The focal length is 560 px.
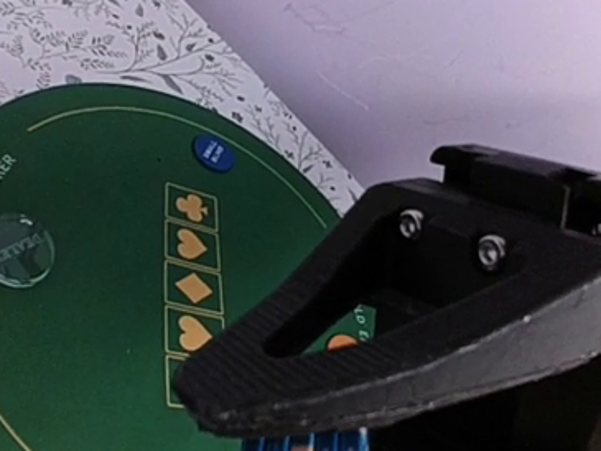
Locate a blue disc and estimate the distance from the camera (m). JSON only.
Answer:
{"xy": [211, 150], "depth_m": 0.601}

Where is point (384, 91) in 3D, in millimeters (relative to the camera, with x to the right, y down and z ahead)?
(112, -181, 735)

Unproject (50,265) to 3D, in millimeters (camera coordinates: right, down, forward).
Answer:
(-196, 32, 409)

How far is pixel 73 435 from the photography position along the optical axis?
0.347 metres

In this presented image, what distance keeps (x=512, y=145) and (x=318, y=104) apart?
280 millimetres

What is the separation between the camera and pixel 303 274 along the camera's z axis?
0.107 meters

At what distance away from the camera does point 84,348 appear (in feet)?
1.283

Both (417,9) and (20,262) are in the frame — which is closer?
(20,262)

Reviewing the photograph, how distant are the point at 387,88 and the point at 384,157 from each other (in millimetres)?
99

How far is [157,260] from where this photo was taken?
478mm

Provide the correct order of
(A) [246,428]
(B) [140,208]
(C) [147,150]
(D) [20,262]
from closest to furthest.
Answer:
(A) [246,428], (D) [20,262], (B) [140,208], (C) [147,150]

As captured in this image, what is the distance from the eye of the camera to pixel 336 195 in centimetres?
69.5

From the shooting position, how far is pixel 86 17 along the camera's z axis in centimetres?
60.3

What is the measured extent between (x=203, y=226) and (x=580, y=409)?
1.490 feet

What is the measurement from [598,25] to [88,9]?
2.004 ft

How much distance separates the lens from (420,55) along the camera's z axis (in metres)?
0.691

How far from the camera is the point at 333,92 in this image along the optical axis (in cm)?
77.2
